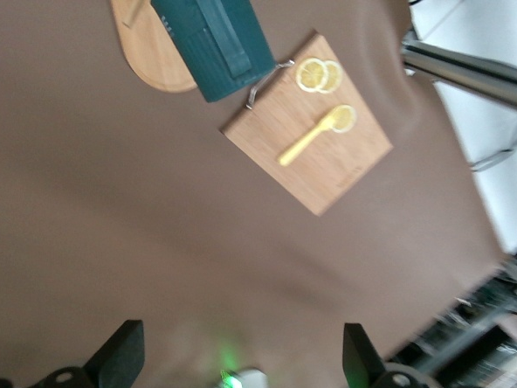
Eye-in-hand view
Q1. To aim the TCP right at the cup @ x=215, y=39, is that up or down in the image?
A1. Up, as the camera sees it.

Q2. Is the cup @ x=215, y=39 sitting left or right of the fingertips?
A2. Left.

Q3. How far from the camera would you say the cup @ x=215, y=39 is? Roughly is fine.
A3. Estimated at 27 centimeters.

